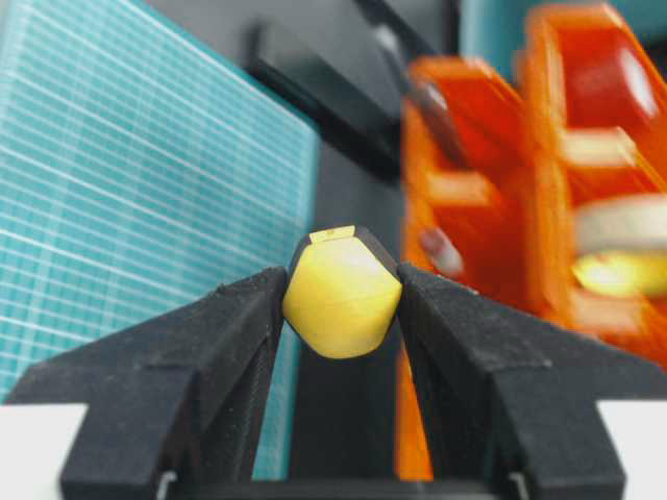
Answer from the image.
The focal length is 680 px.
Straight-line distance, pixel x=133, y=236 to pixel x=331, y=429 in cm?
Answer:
~26.5 centimetres
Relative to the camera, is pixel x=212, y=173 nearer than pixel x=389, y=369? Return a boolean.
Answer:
True
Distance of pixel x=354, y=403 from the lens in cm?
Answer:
~65.6 centimetres
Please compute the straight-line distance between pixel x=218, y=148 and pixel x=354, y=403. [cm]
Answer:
~27.6 centimetres
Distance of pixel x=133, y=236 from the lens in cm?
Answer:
~47.6 centimetres
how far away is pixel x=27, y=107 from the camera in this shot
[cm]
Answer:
~41.5 centimetres
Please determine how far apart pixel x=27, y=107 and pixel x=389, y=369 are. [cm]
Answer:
~44.0 centimetres
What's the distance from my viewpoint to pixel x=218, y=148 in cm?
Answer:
~55.9 centimetres
